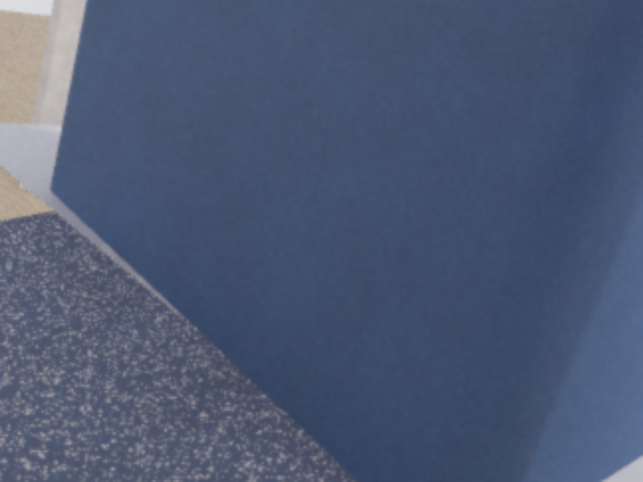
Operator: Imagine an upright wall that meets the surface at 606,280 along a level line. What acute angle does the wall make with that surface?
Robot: 0 degrees
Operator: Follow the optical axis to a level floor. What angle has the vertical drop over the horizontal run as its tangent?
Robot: 20 degrees
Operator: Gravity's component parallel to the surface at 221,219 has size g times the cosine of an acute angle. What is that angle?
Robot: 0 degrees
